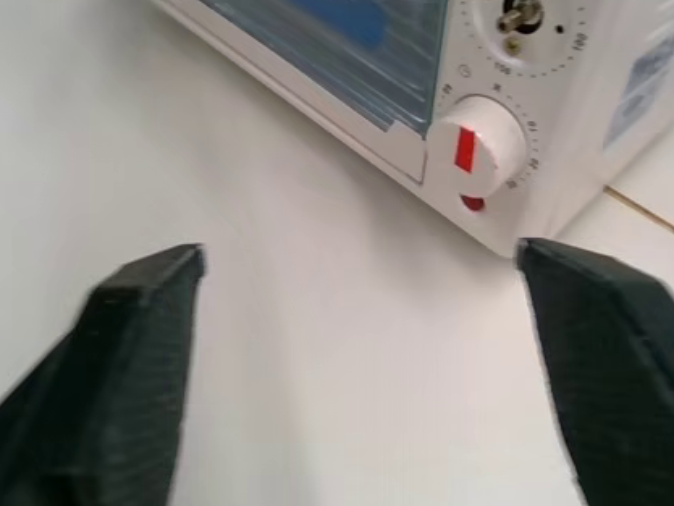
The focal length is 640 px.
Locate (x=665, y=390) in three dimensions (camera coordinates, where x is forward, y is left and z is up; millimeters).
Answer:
(63, -32, -13)

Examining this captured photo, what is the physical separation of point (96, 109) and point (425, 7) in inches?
8.73

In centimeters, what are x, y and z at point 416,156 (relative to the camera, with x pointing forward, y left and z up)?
(28.3, -3.5, 4.4)

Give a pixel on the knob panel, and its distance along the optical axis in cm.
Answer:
(508, 67), 21.5 cm

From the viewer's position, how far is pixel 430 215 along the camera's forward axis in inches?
12.44

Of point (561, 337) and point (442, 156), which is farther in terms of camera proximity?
point (442, 156)

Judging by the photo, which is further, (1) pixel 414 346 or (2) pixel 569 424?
(1) pixel 414 346

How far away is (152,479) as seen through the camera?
0.074 m

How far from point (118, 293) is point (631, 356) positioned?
5.8 centimetres

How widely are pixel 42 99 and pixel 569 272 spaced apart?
1.219 ft

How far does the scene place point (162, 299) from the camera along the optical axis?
0.263 ft

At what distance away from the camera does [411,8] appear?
0.796 ft

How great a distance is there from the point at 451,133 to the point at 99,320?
190 millimetres

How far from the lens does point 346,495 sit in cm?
23.9

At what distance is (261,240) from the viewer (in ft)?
1.022

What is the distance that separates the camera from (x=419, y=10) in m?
0.239

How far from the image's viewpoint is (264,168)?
1.113ft

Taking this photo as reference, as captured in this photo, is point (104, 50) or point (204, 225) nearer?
point (204, 225)
